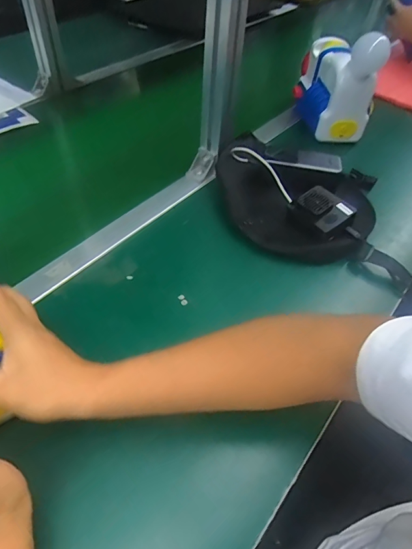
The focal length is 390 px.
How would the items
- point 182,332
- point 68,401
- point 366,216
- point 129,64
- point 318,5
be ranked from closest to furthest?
point 68,401, point 182,332, point 366,216, point 129,64, point 318,5

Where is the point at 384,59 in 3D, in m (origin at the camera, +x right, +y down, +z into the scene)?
(0.292, -0.353, 0.639)

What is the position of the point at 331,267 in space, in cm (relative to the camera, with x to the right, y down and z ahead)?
(17.2, -0.9, 53.5)

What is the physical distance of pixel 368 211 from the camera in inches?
23.62

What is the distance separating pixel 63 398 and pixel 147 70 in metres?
1.47

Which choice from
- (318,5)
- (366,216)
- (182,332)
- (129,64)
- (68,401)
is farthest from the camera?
(318,5)

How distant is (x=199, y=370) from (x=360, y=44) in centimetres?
62.1

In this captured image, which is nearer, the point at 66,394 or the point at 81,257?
the point at 66,394

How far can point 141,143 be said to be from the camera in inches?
50.43

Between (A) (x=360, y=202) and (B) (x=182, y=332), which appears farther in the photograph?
(A) (x=360, y=202)

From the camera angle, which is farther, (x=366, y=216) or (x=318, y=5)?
(x=318, y=5)

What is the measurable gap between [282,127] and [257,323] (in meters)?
0.64

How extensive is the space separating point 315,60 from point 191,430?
720 mm

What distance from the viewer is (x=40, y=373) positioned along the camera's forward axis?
0.32 metres

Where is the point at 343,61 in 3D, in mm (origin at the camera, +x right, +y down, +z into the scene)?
(234, -363, 666)

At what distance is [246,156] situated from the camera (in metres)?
0.60

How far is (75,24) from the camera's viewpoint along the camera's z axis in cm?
147.7

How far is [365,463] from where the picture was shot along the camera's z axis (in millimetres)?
423

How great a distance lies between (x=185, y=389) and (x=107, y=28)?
157.6 cm

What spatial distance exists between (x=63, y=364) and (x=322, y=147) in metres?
0.61

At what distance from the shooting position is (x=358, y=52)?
0.65 meters

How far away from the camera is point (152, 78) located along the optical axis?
4.875 ft

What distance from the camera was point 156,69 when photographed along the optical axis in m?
1.46
